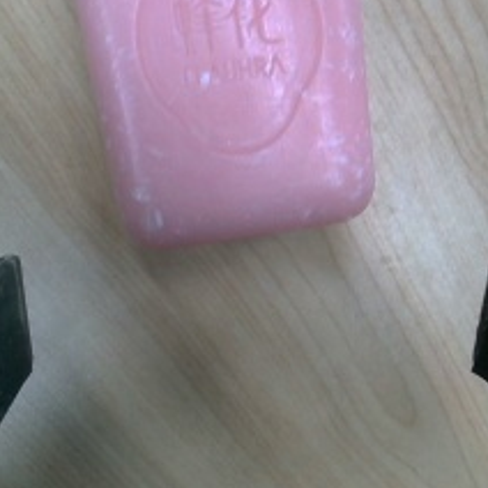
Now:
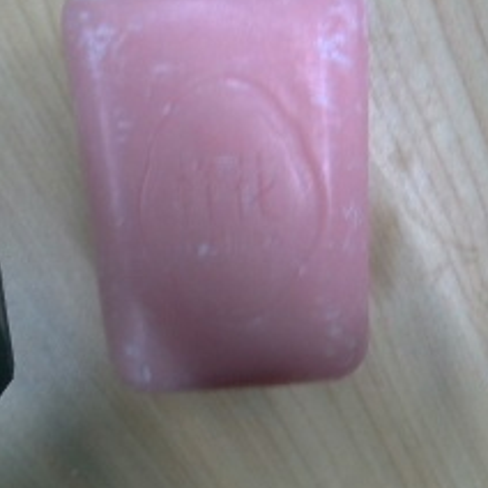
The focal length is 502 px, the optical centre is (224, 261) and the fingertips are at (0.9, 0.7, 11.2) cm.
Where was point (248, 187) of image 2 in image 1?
[245, 9]
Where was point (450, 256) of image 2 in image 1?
[443, 116]
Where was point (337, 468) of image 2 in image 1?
[351, 349]
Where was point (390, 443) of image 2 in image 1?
[402, 319]
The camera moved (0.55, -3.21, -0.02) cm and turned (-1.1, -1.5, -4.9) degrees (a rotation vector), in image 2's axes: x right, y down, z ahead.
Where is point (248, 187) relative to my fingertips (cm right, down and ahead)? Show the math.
Same point in image 1: (245, 9)
Lens distortion: small
Corrected for the turn = (245, 9) rotated by (1.1, 1.5, 4.9) degrees = (281, 0)
Disparity in y = 0 - 187 = -187 px
Pixels from centre = 0 - 261 = -261 px
Depth = (focal length · move down - pixels from centre · move ahead) / disparity = (502 · (-3.21) - (-261) · (-0.02)) / (-187) = (-1611.42 - 5.22) / (-187) = -1616.64 / (-187) = 8.6 cm
Right of the camera = (x - centre x) · depth / focal length = (248 - 224) · 8.6 / 502 = 0.4 cm
Down from the camera = (y - centre y) · depth / focal length = (187 - 261) · 8.6 / 502 = -1.3 cm
From the fingertips = (right, down, depth) - fingertips = (0.4, -1.3, 8.6) - (0.9, 0.7, 11.2) = (-0.5, -2.0, -2.6) cm
Between the fingers? no
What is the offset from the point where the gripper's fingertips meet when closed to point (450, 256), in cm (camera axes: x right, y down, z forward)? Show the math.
Same point in image 1: (443, 116)
Lens distortion: small
Corrected for the turn = (443, 116) rotated by (1.1, 1.5, 4.9) degrees = (472, 124)
Disparity in y = 124 - 256 = -132 px
Pixels from centre = 124 - 261 = -137 px
Depth = (focal length · move down - pixels from centre · move ahead) / disparity = (502 · (-3.21) - (-137) · (-0.02)) / (-132) = (-1611.42 - 2.74) / (-132) = -1614.16 / (-132) = 12.2 cm
Right of the camera = (x - centre x) · depth / focal length = (450 - 224) · 12.2 / 502 = 5.5 cm
Down from the camera = (y - centre y) · depth / focal length = (256 - 261) · 12.2 / 502 = -0.1 cm
From the fingertips = (right, down, depth) - fingertips = (5.5, -0.1, 12.2) - (0.9, 0.7, 11.2) = (4.6, -0.8, 1.0) cm
Between the fingers? maybe
